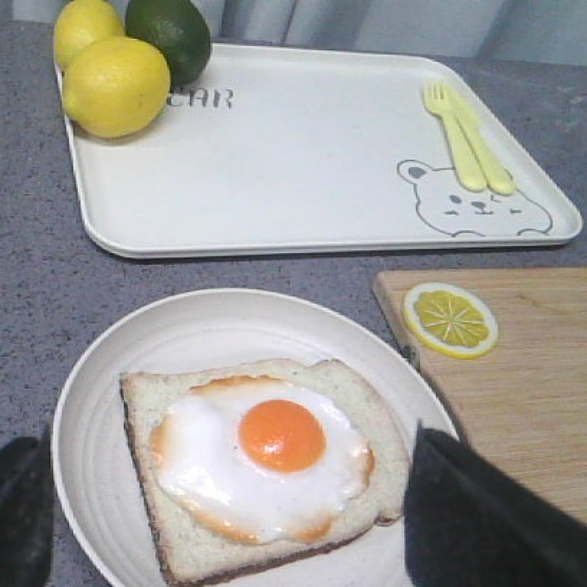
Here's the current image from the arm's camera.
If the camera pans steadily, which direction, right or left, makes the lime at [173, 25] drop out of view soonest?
right
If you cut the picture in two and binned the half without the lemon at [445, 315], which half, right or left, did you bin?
left
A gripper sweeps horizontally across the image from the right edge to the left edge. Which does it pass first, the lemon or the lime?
the lemon
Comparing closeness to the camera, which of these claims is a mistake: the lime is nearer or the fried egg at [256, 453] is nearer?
the lime is nearer
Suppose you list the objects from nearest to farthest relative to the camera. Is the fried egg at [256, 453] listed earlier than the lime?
yes
